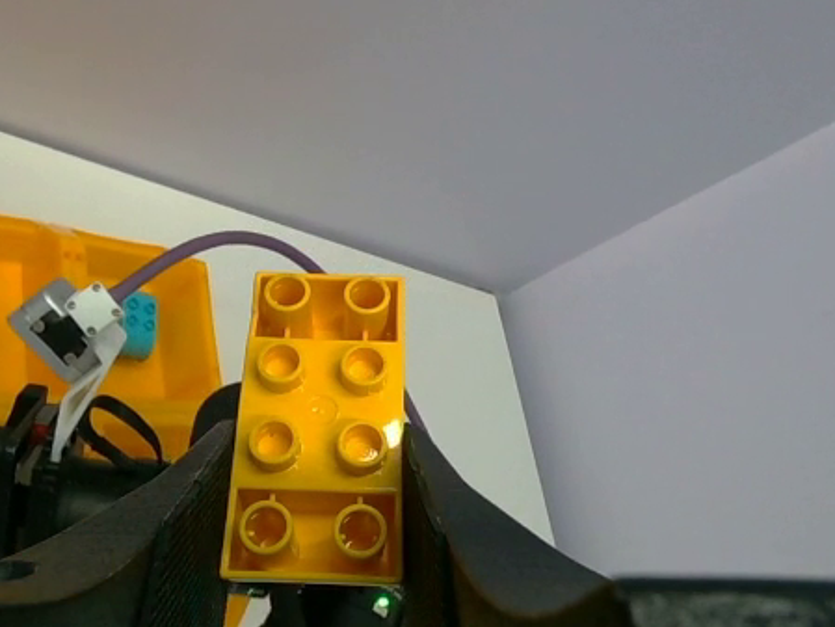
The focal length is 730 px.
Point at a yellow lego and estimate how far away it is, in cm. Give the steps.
Position in the image: (322, 397)
Opposite edges: (238, 425), (403, 433)
Span in pixels = sqrt((403 - 238)**2 + (433 - 425)**2) = 165 px
Real span ~ 3.0 cm
Distance from the camera = focal length * real span / span in pixels = 730 * 3.0 / 165 = 13.3 cm
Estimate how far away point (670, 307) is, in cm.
94.5
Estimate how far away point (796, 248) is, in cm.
84.5
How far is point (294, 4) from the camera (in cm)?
58.1
